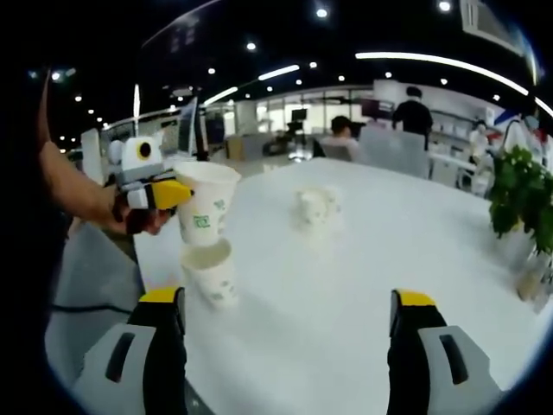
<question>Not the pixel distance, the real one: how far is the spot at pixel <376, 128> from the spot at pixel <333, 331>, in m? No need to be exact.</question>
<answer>1.16</answer>
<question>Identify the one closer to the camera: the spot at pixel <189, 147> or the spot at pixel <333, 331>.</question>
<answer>spot at pixel <333, 331></answer>
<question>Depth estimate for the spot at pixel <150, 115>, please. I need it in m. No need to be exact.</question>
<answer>4.38</answer>
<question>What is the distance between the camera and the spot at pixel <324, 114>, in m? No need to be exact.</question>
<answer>5.40</answer>
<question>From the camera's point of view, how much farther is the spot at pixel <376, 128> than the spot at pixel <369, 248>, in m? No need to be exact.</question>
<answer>0.63</answer>
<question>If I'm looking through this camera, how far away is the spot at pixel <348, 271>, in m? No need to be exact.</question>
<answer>0.30</answer>
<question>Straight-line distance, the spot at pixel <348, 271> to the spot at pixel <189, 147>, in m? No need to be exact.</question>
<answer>0.66</answer>
